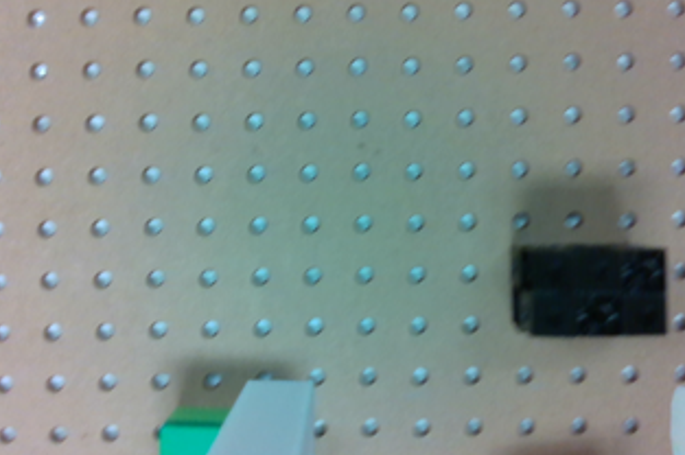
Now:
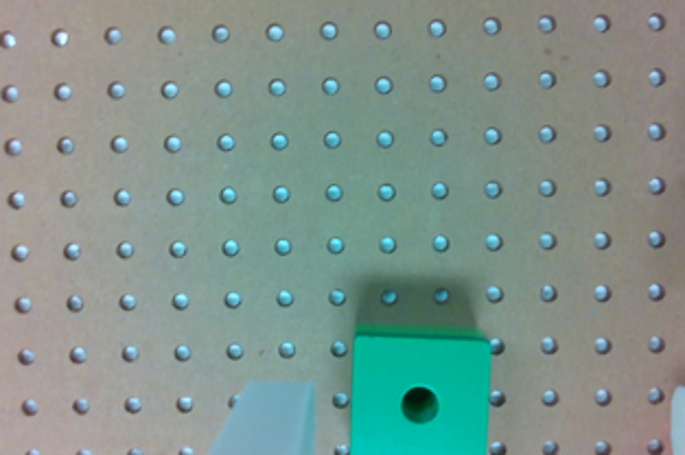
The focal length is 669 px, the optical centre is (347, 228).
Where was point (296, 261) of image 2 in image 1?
[119, 345]
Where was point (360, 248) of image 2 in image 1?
[183, 332]
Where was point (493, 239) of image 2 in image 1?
[314, 324]
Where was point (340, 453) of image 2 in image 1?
out of view
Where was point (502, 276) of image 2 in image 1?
[323, 360]
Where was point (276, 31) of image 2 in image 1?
[97, 121]
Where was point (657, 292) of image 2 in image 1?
[474, 375]
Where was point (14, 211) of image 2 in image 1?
out of view
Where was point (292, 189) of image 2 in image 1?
[113, 274]
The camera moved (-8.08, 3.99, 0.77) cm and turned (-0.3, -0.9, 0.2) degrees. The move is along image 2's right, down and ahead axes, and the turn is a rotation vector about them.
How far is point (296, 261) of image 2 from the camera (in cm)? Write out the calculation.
Same point in image 1: (119, 345)
Lens distortion: small
Without the rotation = (119, 345) rotated by (0.3, 0.9, -0.2) degrees = (131, 342)
Parallax in x = 131 - 296 = -165 px
Pixels from centre = 131 - 347 = -216 px
Depth = (focal length × move right - pixels from centre × move ahead) / parallax = (669 × (-8.08) - (-216) × 0.77) / (-165) = (-5405.52 - (-166.32)) / (-165) = -5239.2 / (-165) = 31.8 cm
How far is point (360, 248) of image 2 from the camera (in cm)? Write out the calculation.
Same point in image 1: (183, 332)
Lens distortion: small
Without the rotation = (183, 332) rotated by (0.3, 0.9, -0.2) degrees = (195, 329)
Parallax in x = 195 - 360 = -165 px
Pixels from centre = 195 - 347 = -152 px
Depth = (focal length × move right - pixels from centre × move ahead) / parallax = (669 × (-8.08) - (-152) × 0.77) / (-165) = (-5405.52 - (-117.04)) / (-165) = -5288.48 / (-165) = 32.1 cm
